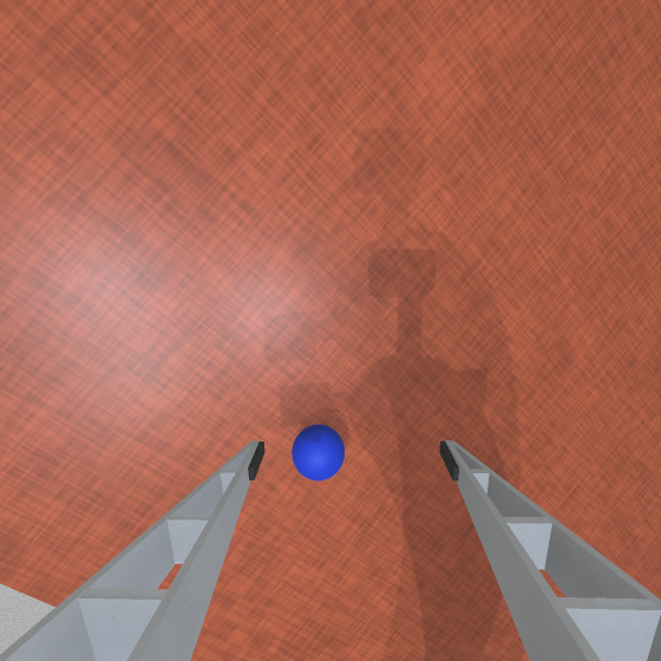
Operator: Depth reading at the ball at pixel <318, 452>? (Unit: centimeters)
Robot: 17.5 cm
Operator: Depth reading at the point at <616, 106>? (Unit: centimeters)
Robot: 21.9 cm
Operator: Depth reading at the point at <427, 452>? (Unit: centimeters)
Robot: 22.6 cm
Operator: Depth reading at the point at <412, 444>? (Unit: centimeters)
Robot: 22.2 cm
